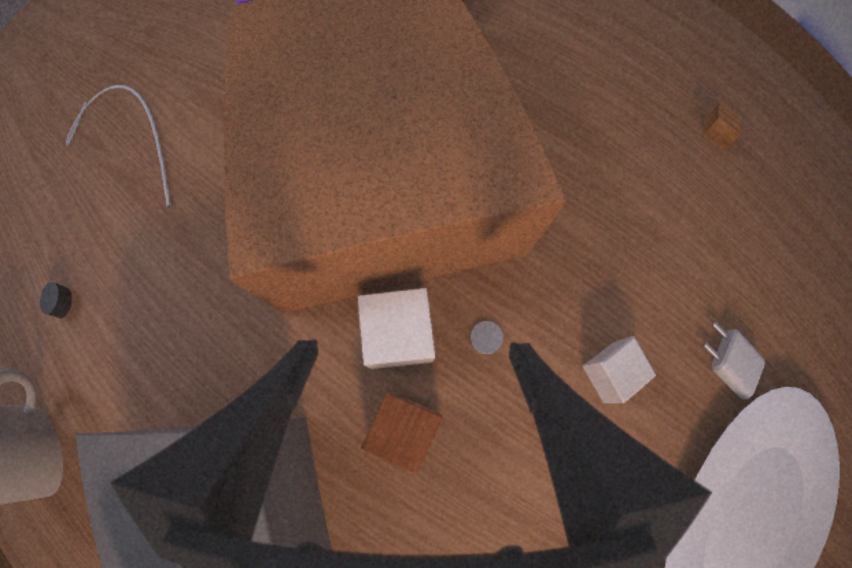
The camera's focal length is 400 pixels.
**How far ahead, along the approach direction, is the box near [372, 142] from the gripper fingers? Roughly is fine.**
66 mm

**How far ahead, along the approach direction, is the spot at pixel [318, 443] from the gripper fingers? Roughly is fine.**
41 mm

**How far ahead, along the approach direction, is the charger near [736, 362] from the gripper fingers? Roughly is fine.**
50 mm

